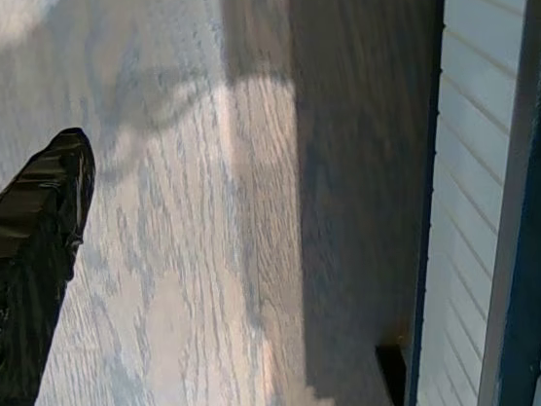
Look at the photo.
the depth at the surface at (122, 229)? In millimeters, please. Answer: 454 mm
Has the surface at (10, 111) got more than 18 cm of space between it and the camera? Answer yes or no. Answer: Yes
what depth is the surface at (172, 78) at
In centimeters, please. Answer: 41 cm
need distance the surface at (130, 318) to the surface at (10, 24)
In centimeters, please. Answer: 23 cm
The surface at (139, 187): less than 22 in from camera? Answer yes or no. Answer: Yes
